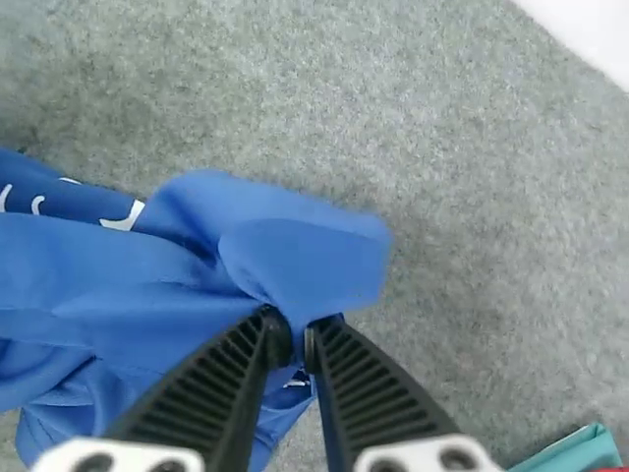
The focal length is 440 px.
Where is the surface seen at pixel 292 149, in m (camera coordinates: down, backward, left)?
(-0.051, -0.261, 0.019)

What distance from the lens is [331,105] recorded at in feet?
0.885

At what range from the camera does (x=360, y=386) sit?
9.5cm

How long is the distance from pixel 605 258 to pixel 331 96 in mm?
218

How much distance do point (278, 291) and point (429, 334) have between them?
16.2 cm

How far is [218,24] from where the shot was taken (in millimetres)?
258

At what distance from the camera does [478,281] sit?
28.0cm

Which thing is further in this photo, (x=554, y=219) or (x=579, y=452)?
(x=554, y=219)

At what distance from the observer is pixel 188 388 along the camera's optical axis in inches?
3.62

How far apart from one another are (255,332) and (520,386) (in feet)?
0.749

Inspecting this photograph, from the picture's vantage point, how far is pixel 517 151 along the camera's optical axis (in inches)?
11.74

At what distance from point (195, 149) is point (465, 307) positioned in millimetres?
187

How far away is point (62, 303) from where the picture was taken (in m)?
0.163

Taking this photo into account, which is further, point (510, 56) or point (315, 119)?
point (510, 56)

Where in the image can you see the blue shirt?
(118, 285)

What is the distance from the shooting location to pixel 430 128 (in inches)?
11.22

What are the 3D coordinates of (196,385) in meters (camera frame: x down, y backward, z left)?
(0.031, -0.092, 0.026)

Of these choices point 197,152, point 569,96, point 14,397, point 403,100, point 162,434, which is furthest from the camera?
point 569,96
